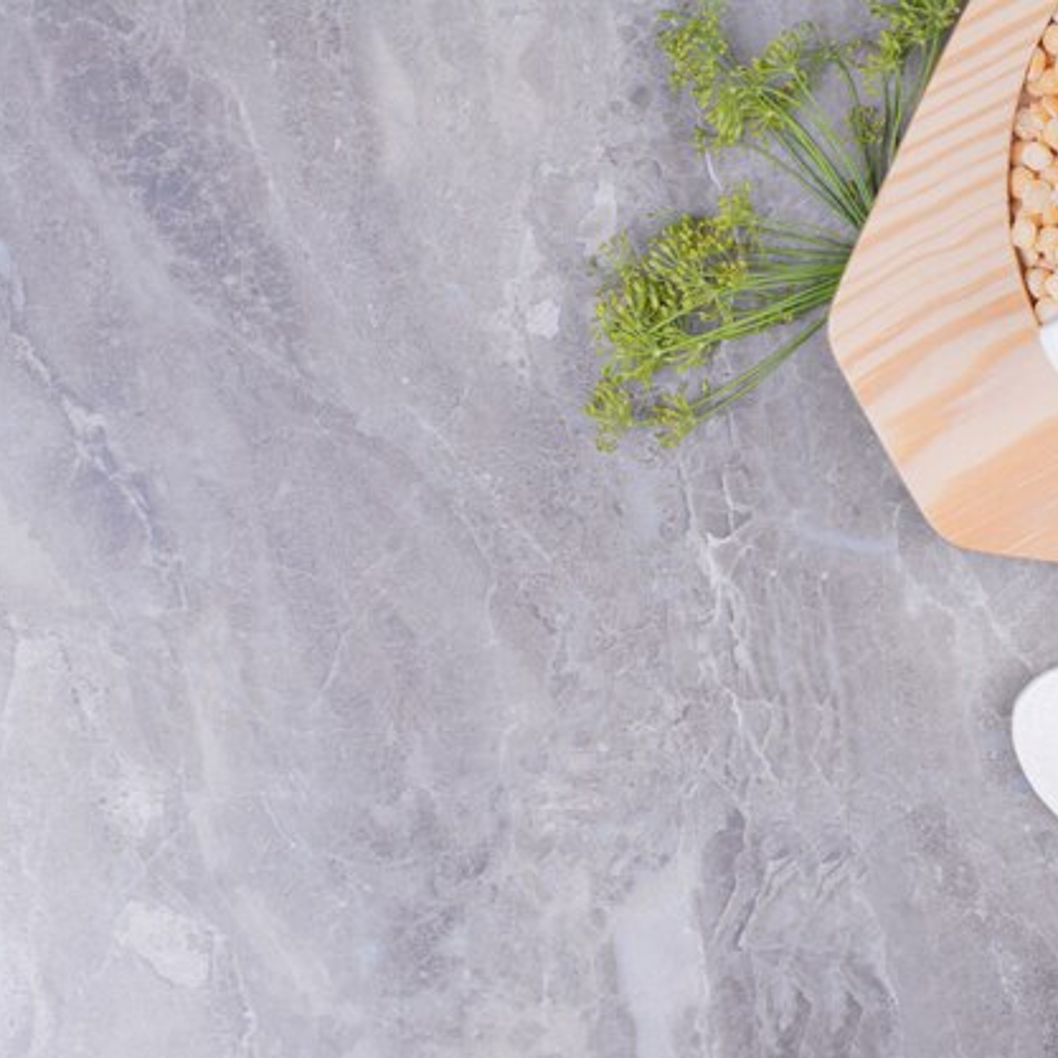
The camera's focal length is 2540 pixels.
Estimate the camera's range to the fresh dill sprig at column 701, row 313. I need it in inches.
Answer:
roughly 25.7 in
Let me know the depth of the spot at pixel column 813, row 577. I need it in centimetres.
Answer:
roughly 66.4 cm
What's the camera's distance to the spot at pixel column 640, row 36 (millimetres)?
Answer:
roughly 655 mm
